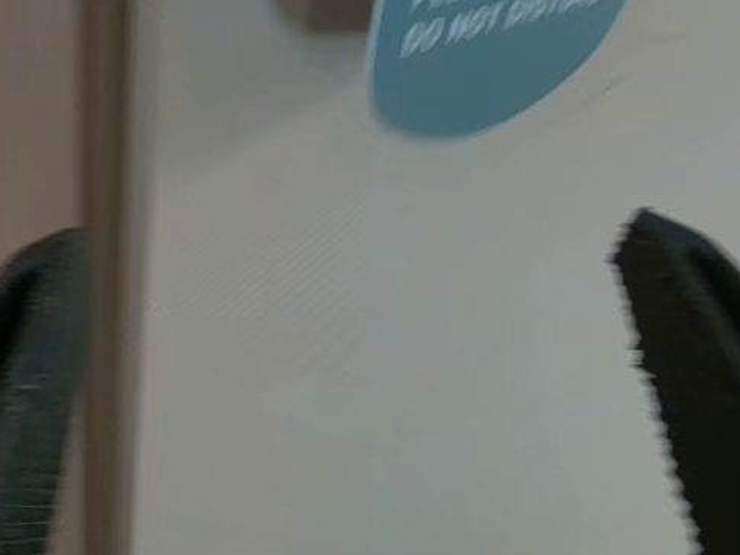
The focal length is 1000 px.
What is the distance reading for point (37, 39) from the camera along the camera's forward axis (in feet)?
1.012

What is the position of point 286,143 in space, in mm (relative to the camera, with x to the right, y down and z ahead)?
(-29, -44, 332)

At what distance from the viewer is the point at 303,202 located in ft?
1.157

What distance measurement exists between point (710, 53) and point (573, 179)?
0.065 metres

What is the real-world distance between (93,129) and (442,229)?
0.139 meters

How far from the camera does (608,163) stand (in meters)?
0.394

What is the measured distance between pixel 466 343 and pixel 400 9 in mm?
243

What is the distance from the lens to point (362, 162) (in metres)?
0.349

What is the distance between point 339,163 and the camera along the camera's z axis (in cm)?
34.6

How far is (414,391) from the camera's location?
45.5 cm

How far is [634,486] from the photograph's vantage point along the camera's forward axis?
1.933 ft

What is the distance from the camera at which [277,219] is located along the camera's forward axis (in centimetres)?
35.4

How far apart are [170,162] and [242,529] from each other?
9.18 inches

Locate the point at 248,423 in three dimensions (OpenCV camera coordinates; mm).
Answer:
(-54, 64, 431)

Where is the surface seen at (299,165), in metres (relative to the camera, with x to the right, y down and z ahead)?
(-0.025, -0.038, 0.340)

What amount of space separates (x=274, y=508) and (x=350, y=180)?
0.200 metres

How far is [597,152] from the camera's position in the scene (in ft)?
1.270

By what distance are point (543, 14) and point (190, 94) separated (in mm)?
112
